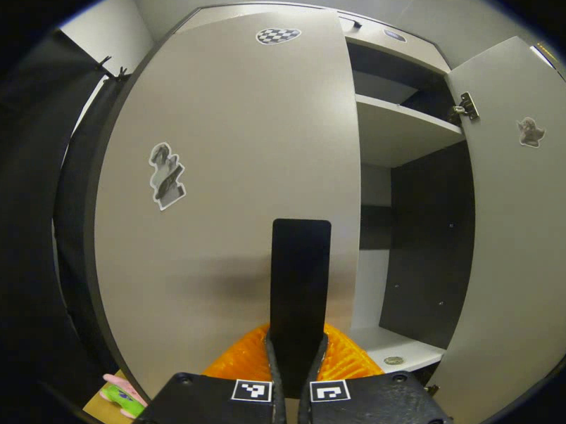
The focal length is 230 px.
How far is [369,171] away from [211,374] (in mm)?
507

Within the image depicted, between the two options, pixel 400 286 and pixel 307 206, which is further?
pixel 400 286

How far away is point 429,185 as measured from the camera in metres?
0.347

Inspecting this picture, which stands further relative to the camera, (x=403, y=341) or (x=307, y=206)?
(x=403, y=341)

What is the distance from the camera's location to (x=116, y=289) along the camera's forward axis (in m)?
0.151

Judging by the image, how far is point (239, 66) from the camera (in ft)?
0.608

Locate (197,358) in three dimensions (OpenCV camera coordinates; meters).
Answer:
(-0.082, 0.149, 0.153)

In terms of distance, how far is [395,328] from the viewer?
392mm

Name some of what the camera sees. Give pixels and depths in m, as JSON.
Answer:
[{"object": "shelves", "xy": [403, 133], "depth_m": 0.293}, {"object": "flat black handle", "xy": [300, 277], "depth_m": 0.123}]

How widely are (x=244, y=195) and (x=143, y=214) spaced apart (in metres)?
0.088

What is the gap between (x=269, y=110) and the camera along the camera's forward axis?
183mm

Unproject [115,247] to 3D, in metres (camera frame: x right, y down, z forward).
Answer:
(-0.148, 0.032, 0.155)

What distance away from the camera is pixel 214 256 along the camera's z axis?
0.545 ft

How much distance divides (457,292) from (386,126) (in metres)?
0.307

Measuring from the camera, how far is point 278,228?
0.425 feet

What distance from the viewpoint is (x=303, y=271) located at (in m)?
0.123

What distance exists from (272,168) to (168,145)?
95mm

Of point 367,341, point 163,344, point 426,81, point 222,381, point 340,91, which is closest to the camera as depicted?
point 222,381
